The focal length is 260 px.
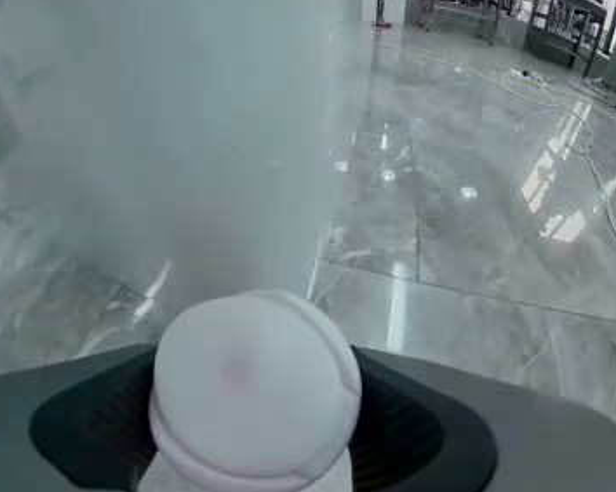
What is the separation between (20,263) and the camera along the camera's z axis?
1.044 ft

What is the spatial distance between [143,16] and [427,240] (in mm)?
428

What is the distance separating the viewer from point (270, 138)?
13.6 centimetres

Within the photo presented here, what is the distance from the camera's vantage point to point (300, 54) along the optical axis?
0.356ft

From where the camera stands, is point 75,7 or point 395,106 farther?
point 395,106

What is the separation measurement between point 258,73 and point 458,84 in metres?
1.167

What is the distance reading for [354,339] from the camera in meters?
0.308

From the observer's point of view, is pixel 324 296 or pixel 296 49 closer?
pixel 296 49

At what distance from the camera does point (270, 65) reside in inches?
4.12

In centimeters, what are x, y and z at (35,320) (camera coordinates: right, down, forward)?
(-40.4, 12.9, 26.8)

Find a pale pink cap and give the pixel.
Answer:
[256,383]

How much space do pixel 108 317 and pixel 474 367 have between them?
0.470 m

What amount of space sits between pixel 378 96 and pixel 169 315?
0.834 metres

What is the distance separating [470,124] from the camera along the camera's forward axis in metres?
0.673

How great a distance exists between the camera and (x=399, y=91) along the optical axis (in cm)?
79.9

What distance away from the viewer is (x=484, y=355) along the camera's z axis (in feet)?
0.974

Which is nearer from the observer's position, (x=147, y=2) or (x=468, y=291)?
(x=147, y=2)

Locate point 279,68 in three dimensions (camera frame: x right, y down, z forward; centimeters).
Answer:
(-1.1, -8.4, 10.8)
